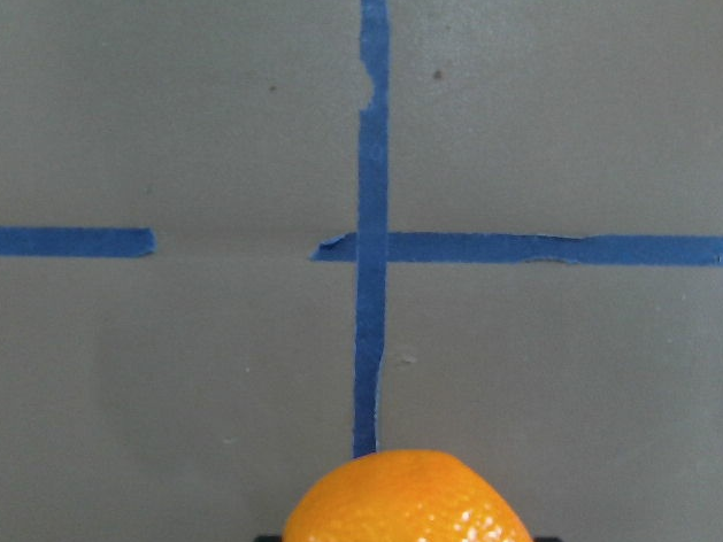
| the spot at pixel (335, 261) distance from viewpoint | 17.7 centimeters |
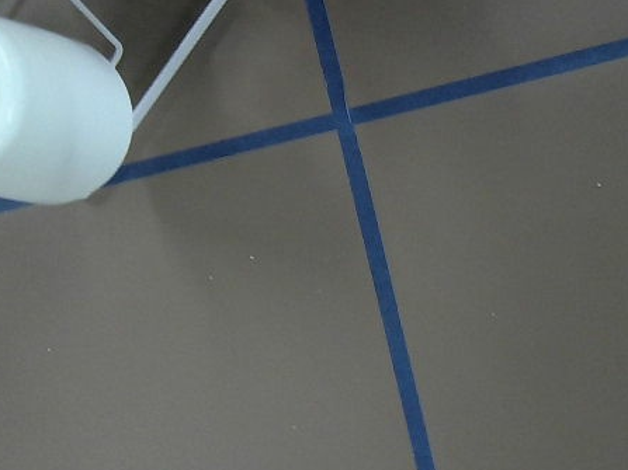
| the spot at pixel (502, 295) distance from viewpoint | 35.6 centimeters |
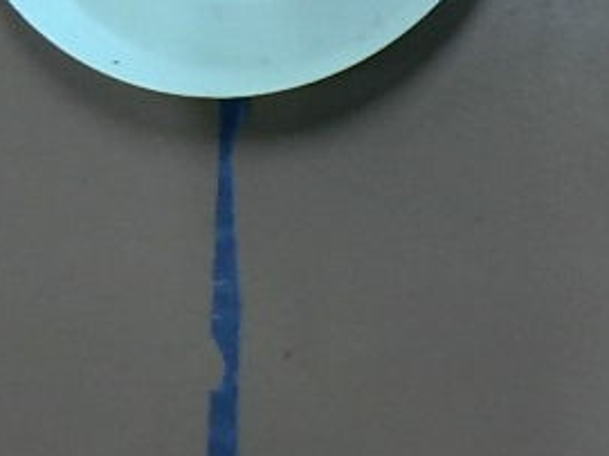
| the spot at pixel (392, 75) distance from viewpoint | 34.1 centimeters |
